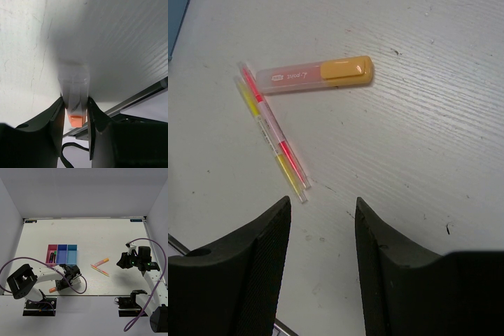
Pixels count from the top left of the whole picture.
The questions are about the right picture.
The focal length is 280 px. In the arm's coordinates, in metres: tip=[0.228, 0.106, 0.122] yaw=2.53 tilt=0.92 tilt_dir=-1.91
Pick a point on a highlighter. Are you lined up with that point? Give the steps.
Highlighter: at (314, 75)
Going straight down, the gripper lands at: (368, 188)
Error right in the picture ≈ -0.047 m
Error up in the picture ≈ 0.105 m
Picture right, in the arm's axes = (cos(yaw), sin(yaw)) = (cos(2.53), sin(2.53)) = (-0.819, 0.574)
Picture up, in the arm's axes = (-sin(yaw), cos(yaw)) = (-0.574, -0.819)
Move = error right × picture right + error up × picture up = -0.047 × (-0.819, 0.574) + 0.105 × (-0.574, -0.819) = (-0.022, -0.113) m
New position = tip + move = (0.228, 0.106) + (-0.022, -0.113) = (0.206, -0.007) m
Distance to move = √((-0.022)² + (-0.113)²) = 0.115 m
Lined up (within 0.02 m)? 0.115 ≥ 0.02, so no
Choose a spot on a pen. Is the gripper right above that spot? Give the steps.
Pen: at (274, 132)
Going straight down, the gripper lands at: (368, 188)
Error right in the picture ≈ -0.094 m
Error up in the picture ≈ 0.054 m
Picture right, in the arm's axes = (cos(yaw), sin(yaw)) = (cos(2.53), sin(2.53)) = (-0.819, 0.574)
Picture up, in the arm's axes = (-sin(yaw), cos(yaw)) = (-0.574, -0.819)
Move = error right × picture right + error up × picture up = -0.094 × (-0.819, 0.574) + 0.054 × (-0.574, -0.819) = (0.046, -0.098) m
New position = tip + move = (0.228, 0.106) + (0.046, -0.098) = (0.274, 0.008) m
Distance to move = √(0.046² + (-0.098)²) = 0.108 m
Lined up (within 0.02 m)? 0.108 ≥ 0.02, so no
